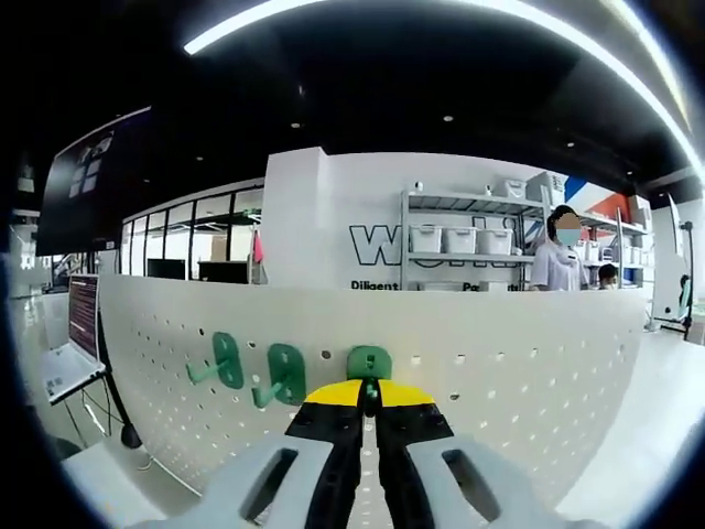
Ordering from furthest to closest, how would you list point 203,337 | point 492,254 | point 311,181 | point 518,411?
point 311,181, point 492,254, point 203,337, point 518,411

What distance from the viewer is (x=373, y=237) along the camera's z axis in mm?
2639

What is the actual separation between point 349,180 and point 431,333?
281.7 centimetres

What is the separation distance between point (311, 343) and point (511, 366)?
0.405ft

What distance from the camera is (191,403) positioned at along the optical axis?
0.147m

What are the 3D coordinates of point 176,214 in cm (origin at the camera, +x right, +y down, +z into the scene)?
(-407.8, -122.0, 369.5)

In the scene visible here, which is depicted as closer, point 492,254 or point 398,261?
point 492,254

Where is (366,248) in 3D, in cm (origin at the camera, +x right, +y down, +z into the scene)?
(0.3, -25.4, 264.9)

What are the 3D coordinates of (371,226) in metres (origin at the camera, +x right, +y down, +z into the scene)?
(0.066, -0.509, 2.646)

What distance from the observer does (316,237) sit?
2533mm

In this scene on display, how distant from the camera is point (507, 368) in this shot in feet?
0.378

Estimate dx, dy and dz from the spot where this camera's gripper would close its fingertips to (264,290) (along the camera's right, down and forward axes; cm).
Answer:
(-7.2, -4.4, 0.4)

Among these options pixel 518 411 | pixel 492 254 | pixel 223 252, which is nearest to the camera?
pixel 518 411

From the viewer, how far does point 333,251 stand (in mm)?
2701

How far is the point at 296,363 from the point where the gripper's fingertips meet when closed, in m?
0.053

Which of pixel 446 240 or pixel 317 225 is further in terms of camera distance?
pixel 317 225

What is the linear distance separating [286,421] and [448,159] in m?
3.009

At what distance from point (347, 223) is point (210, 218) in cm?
282.8

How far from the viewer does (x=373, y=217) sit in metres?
2.644

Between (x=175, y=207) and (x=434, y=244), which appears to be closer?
(x=434, y=244)

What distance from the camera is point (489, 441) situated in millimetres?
116

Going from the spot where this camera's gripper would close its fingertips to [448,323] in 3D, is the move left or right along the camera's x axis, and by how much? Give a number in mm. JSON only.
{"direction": "right", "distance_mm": 34}

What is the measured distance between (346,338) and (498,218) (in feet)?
9.758

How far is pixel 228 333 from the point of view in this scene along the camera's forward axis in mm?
136

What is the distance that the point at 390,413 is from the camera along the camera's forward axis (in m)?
0.076

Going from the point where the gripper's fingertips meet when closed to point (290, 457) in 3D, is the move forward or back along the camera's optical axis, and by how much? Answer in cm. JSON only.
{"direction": "back", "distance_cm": 8.0}

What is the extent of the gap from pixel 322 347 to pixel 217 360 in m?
0.088
